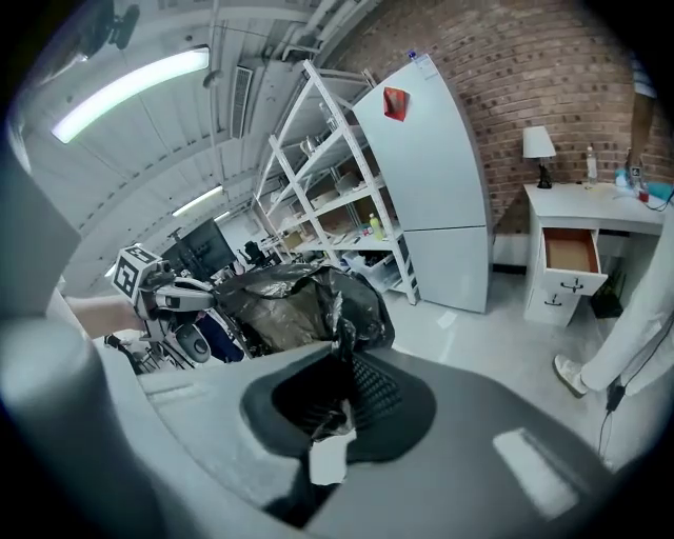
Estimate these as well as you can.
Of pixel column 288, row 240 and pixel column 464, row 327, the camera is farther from pixel column 288, row 240.
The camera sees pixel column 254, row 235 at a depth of 17.3 ft.
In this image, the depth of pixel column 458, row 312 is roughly 3.4 ft.
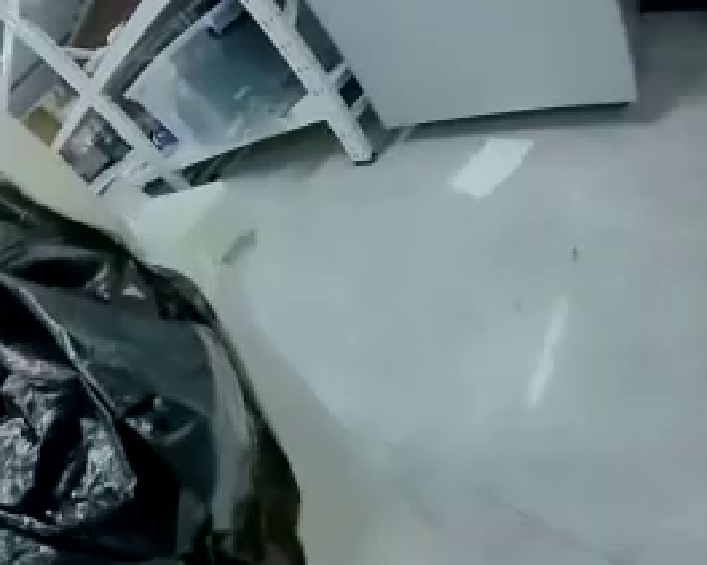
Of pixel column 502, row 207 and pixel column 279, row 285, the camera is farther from pixel column 279, row 285.
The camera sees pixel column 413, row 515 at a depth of 1.4 ft.
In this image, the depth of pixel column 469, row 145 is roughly 2.9 ft.
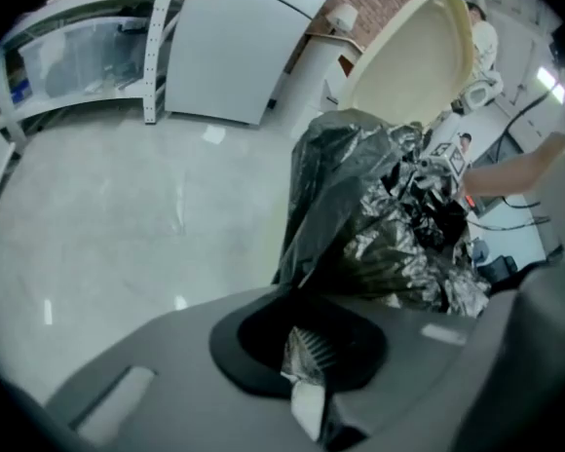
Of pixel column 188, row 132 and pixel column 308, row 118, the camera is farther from pixel column 308, row 118.
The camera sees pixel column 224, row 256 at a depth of 1.4 ft.
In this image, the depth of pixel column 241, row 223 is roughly 1.7 ft.
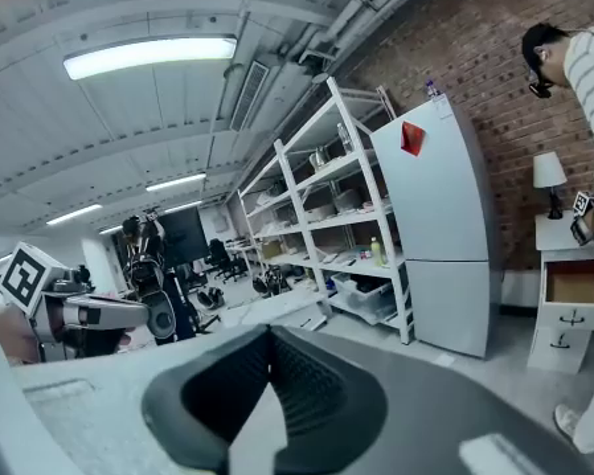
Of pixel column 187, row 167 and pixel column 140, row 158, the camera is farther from pixel column 187, row 167.
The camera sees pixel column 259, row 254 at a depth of 11.5 ft.
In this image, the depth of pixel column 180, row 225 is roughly 7.7 ft.
